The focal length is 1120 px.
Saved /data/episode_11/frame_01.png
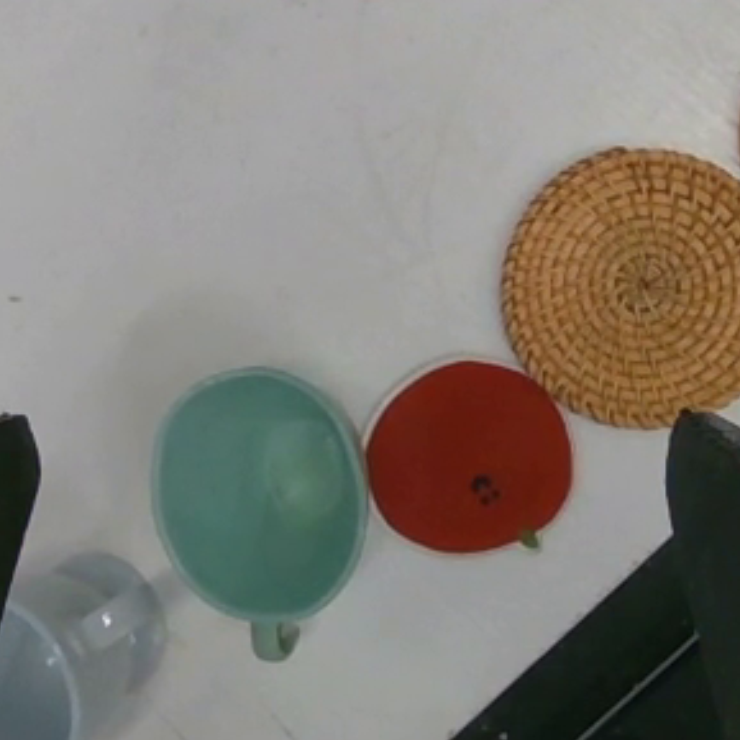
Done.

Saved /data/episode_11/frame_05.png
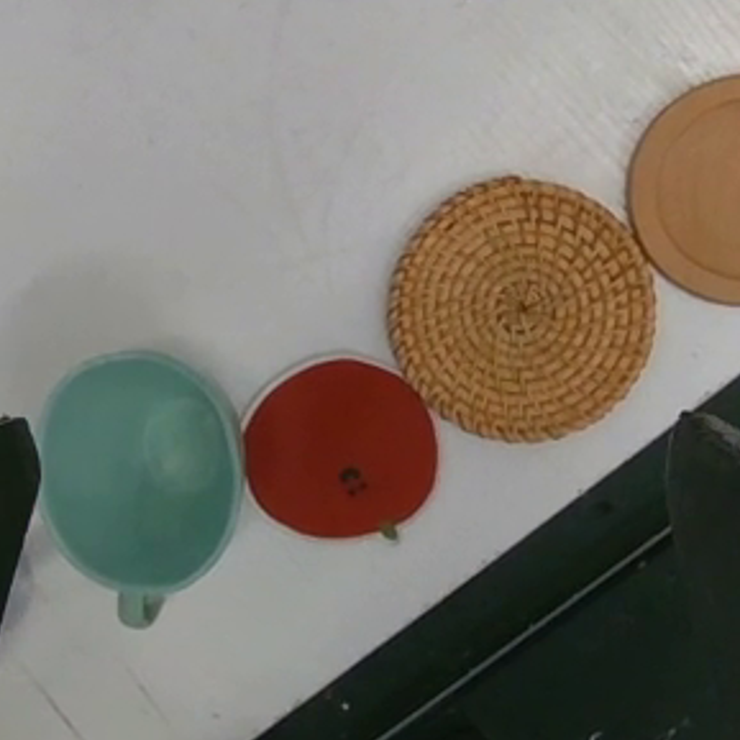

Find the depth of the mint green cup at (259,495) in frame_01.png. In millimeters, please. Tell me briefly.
The depth is 467mm.
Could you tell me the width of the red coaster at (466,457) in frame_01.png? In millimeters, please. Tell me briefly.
Roughly 84mm.
